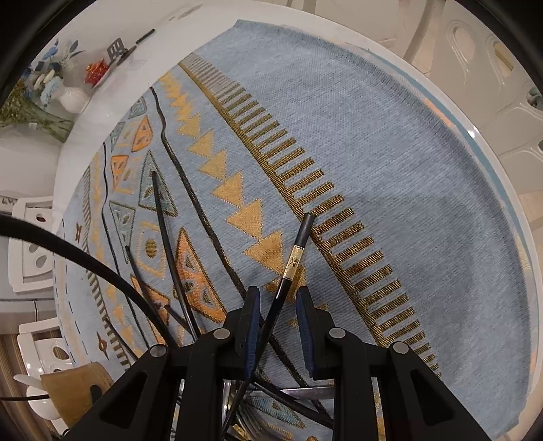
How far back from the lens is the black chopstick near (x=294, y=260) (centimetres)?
11.9

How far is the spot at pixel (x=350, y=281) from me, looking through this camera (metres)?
0.110

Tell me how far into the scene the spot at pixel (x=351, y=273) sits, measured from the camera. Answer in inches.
4.3

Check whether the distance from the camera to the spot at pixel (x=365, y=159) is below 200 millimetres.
yes

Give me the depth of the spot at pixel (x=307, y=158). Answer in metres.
0.123

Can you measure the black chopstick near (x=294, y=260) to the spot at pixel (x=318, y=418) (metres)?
0.110

